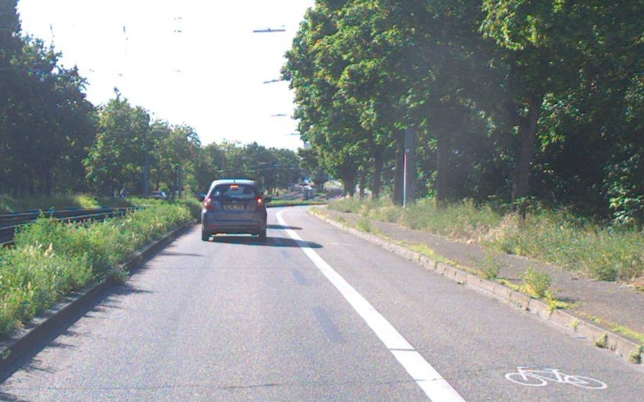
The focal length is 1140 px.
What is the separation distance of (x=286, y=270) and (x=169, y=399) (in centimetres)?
1146

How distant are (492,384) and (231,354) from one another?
229 centimetres

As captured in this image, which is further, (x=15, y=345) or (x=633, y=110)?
(x=633, y=110)

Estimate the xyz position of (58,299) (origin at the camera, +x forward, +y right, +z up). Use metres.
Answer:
(12.37, -2.89, -1.04)

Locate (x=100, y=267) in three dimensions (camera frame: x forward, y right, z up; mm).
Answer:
(15692, -3069, -886)

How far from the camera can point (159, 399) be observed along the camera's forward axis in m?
7.86

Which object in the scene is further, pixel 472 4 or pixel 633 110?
pixel 633 110

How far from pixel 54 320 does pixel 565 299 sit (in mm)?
6268

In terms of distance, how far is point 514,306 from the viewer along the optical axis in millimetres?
14674

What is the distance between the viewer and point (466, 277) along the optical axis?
18.8 m

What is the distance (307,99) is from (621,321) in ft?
167

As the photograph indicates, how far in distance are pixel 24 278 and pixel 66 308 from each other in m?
0.56

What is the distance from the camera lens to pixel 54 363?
359 inches

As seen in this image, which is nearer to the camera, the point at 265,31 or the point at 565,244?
the point at 565,244

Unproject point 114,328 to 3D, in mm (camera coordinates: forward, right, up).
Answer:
(11439, -2102, -1235)

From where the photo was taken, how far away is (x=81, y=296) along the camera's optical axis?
13.2 meters

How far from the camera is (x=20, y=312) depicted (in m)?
10.6

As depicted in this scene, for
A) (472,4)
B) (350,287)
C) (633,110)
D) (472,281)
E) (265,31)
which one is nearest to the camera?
(350,287)

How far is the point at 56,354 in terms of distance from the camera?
973cm

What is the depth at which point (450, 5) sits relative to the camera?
2662 cm

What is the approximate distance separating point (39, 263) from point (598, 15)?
7635 millimetres

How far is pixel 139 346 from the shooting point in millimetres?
10273

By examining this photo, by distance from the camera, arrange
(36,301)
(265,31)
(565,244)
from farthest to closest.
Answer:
(265,31), (565,244), (36,301)
